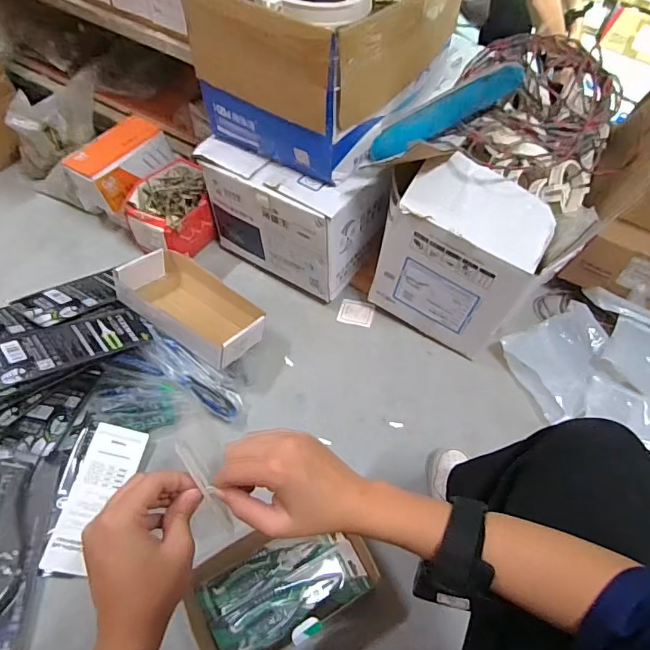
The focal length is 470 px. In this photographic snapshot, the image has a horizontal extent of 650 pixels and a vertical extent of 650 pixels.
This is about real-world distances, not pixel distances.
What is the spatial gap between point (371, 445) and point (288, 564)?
24.2 cm

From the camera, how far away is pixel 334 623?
0.630m

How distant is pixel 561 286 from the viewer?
3.236 feet

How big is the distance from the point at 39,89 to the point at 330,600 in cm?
134.8

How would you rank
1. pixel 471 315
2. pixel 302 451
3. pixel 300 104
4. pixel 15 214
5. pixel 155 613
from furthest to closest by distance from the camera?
pixel 15 214, pixel 471 315, pixel 300 104, pixel 302 451, pixel 155 613

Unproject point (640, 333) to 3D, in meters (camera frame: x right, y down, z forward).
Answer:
(0.602, 0.018, 0.865)

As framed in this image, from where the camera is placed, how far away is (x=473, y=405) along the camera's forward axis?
0.838 m

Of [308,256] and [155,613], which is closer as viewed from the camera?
[155,613]

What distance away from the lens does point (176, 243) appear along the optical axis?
1.003 m

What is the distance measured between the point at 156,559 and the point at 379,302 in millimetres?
726

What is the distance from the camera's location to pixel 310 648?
608 millimetres

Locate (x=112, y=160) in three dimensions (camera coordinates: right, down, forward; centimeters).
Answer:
(-41.1, -31.4, 99.4)

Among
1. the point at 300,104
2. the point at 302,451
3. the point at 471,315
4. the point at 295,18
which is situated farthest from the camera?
the point at 471,315

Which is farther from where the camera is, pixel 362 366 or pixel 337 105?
pixel 362 366

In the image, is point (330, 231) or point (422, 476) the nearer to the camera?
point (422, 476)

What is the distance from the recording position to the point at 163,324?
893mm

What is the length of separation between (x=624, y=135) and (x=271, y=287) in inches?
27.93

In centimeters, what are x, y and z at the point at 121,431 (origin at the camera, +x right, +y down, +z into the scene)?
(-33.1, 17.8, 78.4)

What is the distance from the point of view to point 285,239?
90.7 centimetres

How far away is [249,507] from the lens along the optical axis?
1.042 feet

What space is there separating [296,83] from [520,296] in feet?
1.547

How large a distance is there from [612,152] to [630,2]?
3.372 ft

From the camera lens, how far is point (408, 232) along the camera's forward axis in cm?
79.3
